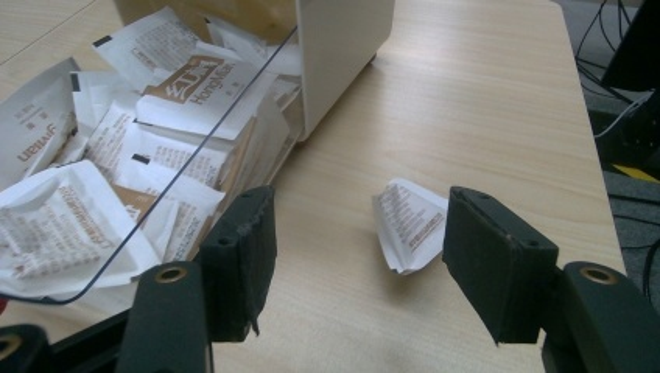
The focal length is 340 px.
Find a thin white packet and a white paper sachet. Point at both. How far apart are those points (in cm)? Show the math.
Thin white packet: at (67, 223), depth ~ 12.4 cm
White paper sachet: at (147, 50), depth ~ 18.3 cm
Gap in the image plane ~ 8.8 cm
Depth gap = 18.3 - 12.4 = 5.9 cm
Straight-line distance = sqrt(gap in the image plane**2 + depth gap**2) = sqrt(8.8**2 + 5.9**2) = 10.6 cm
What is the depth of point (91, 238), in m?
0.123
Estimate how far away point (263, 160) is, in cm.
16.1
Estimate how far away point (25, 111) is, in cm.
16.0
